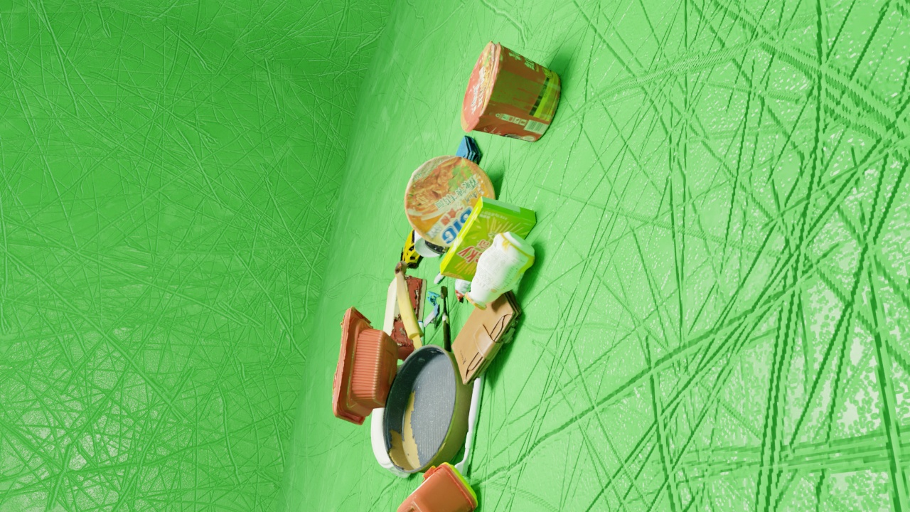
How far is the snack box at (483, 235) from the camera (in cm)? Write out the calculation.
Opposite edges: (511, 204), (465, 280)
True size ~ 13.0 cm
Size in the image = sqrt((511 - 465)**2 + (280 - 204)**2) = 89 px
Focal length ~ 650 px
Depth = focal length * true size / size in the image = 650 * 13.0 / 89 = 94.9 cm
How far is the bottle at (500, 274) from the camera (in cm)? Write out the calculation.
Opposite edges: (522, 238), (473, 305)
True size ~ 11.2 cm
Size in the image = sqrt((522 - 473)**2 + (305 - 238)**2) = 83 px
Depth = focal length * true size / size in the image = 650 * 11.2 / 83 = 87.7 cm
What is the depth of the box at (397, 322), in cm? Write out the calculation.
Opposite edges: (410, 275), (400, 360)
True size ~ 17.5 cm
Size in the image = sqrt((410 - 400)**2 + (360 - 275)**2) = 86 px
Depth = focal length * true size / size in the image = 650 * 17.5 / 86 = 132.3 cm
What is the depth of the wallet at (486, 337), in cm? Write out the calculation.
Opposite edges: (515, 298), (458, 369)
True size ~ 12.9 cm
Size in the image = sqrt((515 - 458)**2 + (369 - 298)**2) = 91 px
Depth = focal length * true size / size in the image = 650 * 12.9 / 91 = 92.1 cm
